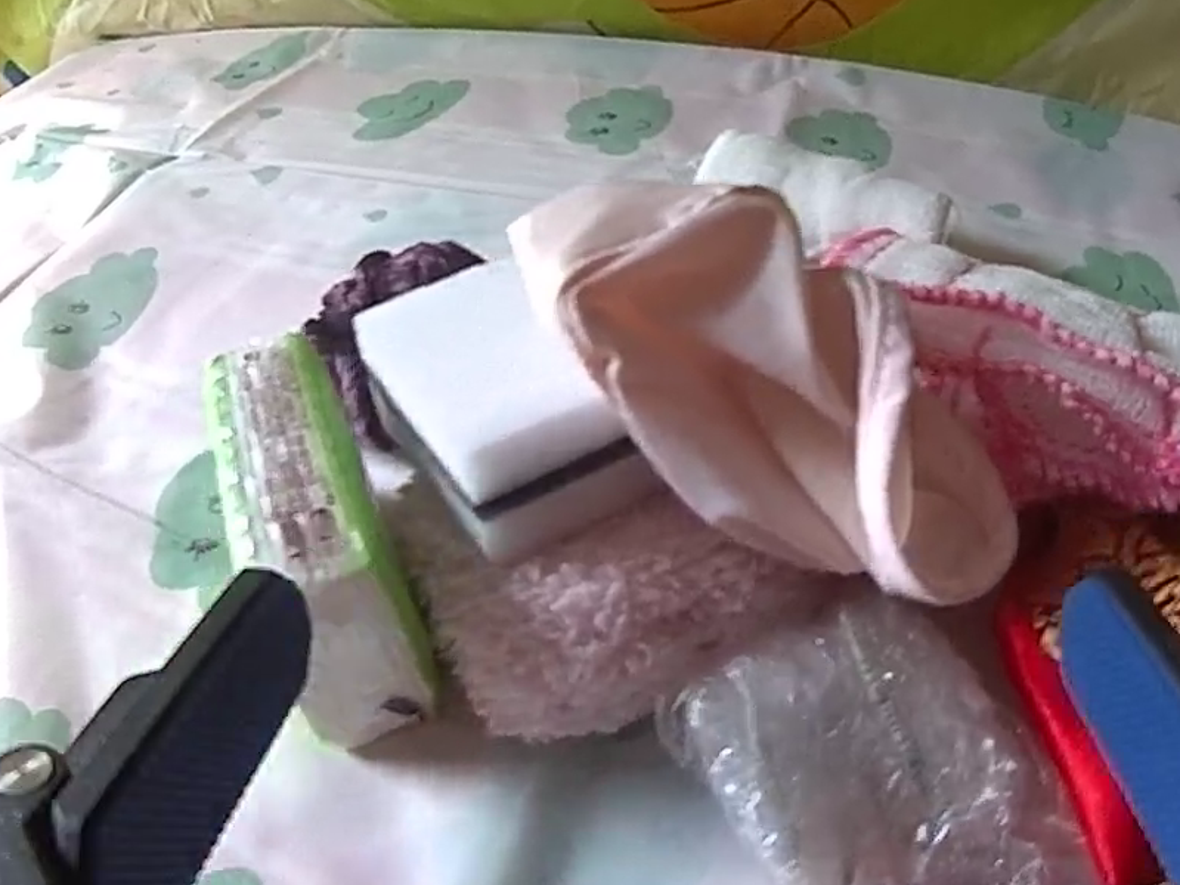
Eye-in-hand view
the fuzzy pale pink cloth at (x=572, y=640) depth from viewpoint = 14.2 cm
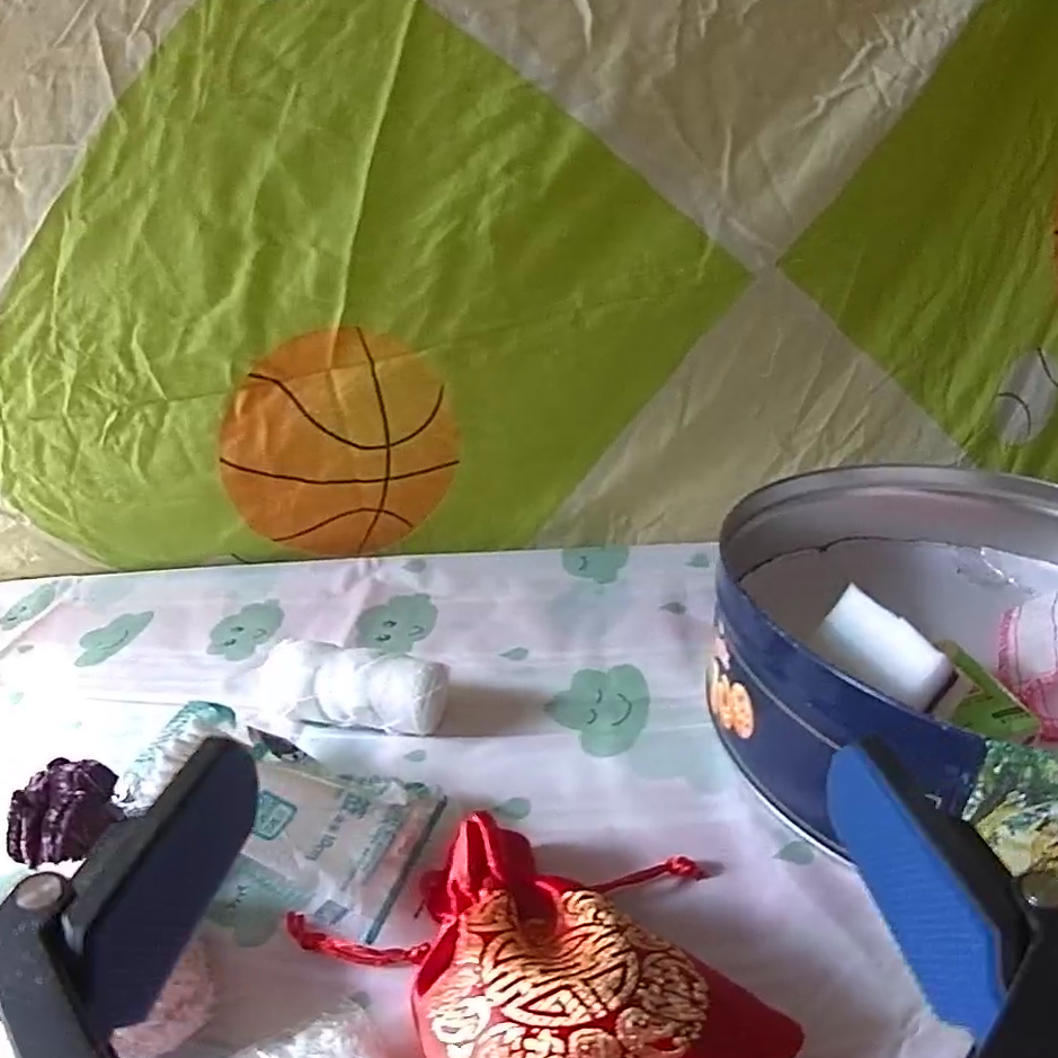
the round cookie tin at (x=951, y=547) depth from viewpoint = 37.6 cm
